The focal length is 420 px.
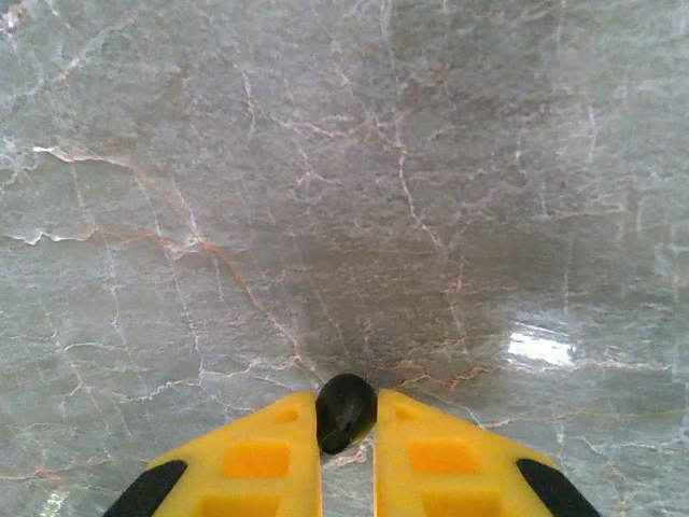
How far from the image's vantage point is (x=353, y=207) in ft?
0.27

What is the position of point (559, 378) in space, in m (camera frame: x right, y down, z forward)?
(0.043, 0.026, 0.086)

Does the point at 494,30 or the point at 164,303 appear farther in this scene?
the point at 164,303

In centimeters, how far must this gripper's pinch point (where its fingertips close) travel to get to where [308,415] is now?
1.7

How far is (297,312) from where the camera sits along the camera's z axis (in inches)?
3.72

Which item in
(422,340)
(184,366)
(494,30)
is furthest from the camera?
(184,366)

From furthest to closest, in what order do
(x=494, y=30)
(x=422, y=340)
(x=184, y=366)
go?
(x=184, y=366) > (x=422, y=340) > (x=494, y=30)

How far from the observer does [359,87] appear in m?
0.07

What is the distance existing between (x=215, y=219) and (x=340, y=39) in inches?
1.72

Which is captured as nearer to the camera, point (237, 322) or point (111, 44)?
point (111, 44)

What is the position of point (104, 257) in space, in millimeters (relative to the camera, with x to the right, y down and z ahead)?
(-59, 1, 101)

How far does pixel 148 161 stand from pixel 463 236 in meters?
0.07

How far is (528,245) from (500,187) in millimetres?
12

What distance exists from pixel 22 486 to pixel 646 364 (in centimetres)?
20.9

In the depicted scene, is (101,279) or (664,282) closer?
(664,282)

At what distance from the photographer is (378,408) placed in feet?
0.27

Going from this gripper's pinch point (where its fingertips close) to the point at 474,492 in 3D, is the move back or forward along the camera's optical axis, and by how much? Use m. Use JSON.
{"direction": "back", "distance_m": 0.036}

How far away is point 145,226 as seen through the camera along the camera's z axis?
9.4 centimetres

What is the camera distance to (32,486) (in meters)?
0.16

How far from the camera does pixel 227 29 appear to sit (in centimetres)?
7.3

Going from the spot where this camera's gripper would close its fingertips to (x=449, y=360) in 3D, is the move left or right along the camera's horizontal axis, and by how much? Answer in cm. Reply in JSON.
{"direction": "right", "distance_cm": 2.1}

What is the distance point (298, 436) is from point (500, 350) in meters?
0.04

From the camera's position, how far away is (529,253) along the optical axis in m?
0.08

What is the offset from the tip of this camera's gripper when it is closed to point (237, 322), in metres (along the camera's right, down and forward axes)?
(-0.027, -0.019, 0.006)

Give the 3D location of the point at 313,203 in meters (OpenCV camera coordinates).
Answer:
(-0.007, -0.010, 0.082)

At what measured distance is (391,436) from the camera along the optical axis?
70 mm
